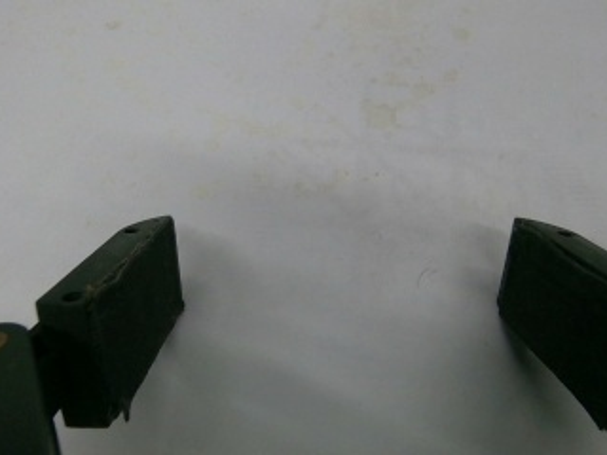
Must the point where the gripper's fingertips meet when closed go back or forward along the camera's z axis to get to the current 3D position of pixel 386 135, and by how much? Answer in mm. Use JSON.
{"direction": "forward", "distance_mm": 29}

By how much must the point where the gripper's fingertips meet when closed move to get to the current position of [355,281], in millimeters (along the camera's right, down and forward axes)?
(6, 10, 10)

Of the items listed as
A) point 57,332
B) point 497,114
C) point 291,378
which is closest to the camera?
point 57,332

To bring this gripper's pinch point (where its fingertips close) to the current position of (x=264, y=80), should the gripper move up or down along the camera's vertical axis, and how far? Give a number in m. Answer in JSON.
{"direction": "up", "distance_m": 0.059}

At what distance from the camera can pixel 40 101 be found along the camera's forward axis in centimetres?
14.2

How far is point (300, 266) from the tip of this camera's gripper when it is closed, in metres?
0.017

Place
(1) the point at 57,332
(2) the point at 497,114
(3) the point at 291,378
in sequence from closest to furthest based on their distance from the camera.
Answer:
1. (1) the point at 57,332
2. (3) the point at 291,378
3. (2) the point at 497,114

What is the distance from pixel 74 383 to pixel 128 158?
0.089 m

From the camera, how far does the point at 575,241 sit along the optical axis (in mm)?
81

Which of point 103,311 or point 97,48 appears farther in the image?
point 97,48

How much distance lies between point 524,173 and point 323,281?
0.078 metres

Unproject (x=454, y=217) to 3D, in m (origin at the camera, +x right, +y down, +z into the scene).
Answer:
(0.048, -0.003, 0.131)

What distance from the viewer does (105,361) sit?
2.59 inches

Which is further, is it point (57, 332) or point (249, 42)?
point (249, 42)

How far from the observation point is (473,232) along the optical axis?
0.130 m

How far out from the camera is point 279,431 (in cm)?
10.6

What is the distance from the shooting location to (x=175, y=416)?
107 millimetres

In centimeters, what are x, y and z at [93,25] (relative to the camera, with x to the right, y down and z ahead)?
(-7.9, -7.6, 15.4)

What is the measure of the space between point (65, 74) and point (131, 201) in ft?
0.186

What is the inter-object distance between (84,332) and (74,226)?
0.077 meters

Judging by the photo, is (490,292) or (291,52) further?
(291,52)

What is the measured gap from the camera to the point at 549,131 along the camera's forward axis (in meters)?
0.143

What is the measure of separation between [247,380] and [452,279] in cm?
6.6

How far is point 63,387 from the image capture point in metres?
0.065

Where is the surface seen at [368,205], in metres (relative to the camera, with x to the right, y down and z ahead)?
(0.021, -0.007, 0.132)

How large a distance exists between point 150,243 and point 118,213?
5.5 cm

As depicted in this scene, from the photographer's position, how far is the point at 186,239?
12.8cm
